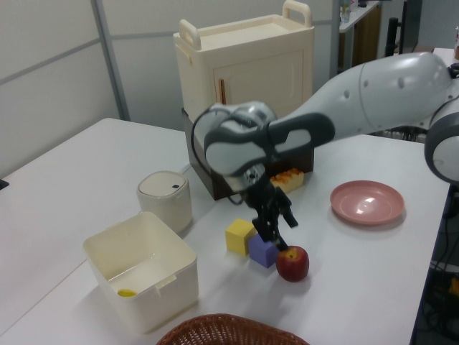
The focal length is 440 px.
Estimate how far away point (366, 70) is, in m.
0.669
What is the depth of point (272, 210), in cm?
95.9
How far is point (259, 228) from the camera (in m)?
0.933
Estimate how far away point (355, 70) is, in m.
0.694
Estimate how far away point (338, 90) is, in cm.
69.0
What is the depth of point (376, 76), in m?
0.652
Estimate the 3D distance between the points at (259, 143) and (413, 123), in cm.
24.5
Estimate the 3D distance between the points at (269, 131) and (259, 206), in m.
0.256
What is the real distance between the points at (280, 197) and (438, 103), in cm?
46.6
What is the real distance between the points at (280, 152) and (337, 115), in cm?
11.4
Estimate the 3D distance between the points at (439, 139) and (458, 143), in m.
0.025
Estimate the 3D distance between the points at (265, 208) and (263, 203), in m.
0.012
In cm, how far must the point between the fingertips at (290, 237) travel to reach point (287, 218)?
5.1
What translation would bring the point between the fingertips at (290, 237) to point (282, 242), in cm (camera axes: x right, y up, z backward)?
-2.2, -0.4, 4.9
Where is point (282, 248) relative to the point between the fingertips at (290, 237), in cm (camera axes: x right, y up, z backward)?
-2.4, -1.6, 5.0
